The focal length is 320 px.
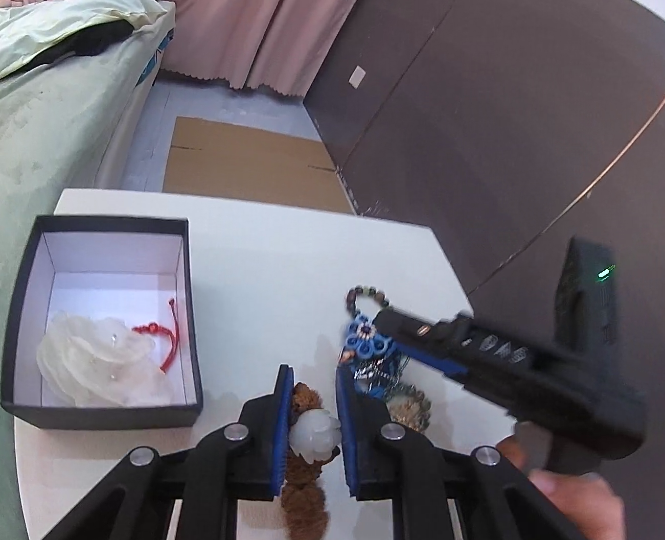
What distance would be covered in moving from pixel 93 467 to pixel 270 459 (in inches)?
5.73

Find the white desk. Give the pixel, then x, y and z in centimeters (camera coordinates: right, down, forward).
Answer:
[264,259], at (-5.9, -1.0, 27.0)

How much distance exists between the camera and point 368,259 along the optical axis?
0.33 m

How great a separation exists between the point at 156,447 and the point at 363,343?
17.3 cm

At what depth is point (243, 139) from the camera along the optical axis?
1175 millimetres

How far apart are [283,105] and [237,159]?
0.68m

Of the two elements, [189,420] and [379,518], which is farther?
[379,518]

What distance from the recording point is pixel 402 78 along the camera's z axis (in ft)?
3.19

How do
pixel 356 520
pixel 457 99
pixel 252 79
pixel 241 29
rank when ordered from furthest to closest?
pixel 252 79 → pixel 241 29 → pixel 457 99 → pixel 356 520

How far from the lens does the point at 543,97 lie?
54.9 cm

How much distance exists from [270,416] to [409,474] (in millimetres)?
44

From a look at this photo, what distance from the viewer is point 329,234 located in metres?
0.33

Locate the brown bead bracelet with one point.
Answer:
(304, 499)

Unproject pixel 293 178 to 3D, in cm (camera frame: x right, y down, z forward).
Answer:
(-14.4, -34.8, 115.2)

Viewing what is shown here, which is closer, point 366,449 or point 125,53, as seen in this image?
point 366,449

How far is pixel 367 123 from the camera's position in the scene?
1152mm

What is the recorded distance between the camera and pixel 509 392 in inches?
4.81

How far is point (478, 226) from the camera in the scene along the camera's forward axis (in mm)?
743

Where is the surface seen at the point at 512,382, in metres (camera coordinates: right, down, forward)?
(0.082, 0.049, 0.119)
